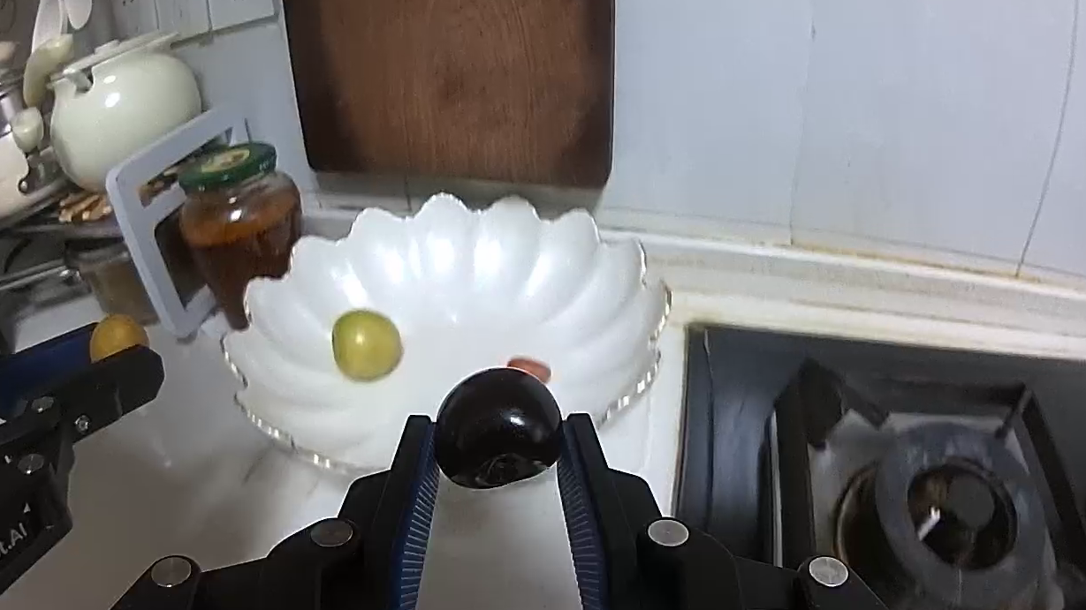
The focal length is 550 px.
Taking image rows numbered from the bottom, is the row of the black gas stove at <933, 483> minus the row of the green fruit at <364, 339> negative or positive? Negative
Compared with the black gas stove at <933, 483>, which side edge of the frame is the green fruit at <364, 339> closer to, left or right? Left
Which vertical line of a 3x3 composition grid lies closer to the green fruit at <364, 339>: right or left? Left
